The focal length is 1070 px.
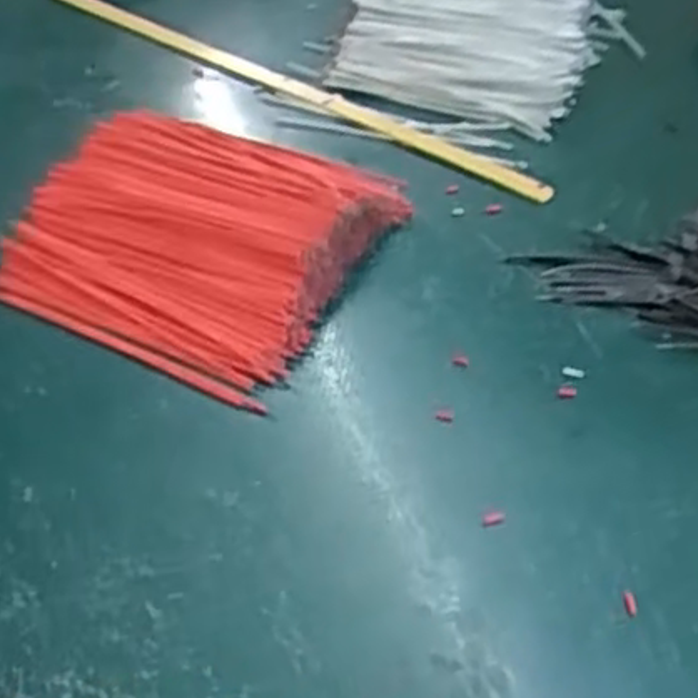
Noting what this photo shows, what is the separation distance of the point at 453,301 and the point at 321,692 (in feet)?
0.413

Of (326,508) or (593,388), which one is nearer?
(326,508)

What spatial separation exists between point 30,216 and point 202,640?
14.4cm

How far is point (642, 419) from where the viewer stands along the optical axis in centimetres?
26.0

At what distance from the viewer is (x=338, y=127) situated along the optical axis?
362 millimetres

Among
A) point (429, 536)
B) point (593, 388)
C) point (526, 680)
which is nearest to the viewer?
point (526, 680)

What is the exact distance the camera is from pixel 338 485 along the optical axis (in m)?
0.239

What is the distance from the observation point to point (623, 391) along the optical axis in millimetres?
268

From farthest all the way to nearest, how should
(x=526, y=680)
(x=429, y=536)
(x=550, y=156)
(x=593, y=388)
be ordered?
(x=550, y=156), (x=593, y=388), (x=429, y=536), (x=526, y=680)

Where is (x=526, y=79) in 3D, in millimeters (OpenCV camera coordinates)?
(61, -93, 374)

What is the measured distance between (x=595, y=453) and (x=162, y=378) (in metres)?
0.106

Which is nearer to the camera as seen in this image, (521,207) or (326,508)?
(326,508)

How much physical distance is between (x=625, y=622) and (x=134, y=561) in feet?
0.330

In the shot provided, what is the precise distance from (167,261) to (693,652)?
16.1cm

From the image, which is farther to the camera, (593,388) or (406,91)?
(406,91)

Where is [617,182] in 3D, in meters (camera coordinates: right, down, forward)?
(0.085, -0.053, 0.346)

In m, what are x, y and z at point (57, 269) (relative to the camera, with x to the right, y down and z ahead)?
(-0.079, -0.022, 0.288)

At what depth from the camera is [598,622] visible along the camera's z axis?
21.4 cm

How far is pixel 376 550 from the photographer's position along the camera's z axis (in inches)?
8.90

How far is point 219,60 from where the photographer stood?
401 millimetres

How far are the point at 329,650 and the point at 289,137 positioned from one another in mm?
201

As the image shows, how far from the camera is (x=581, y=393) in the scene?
0.266 m

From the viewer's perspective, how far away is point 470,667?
20.5 centimetres
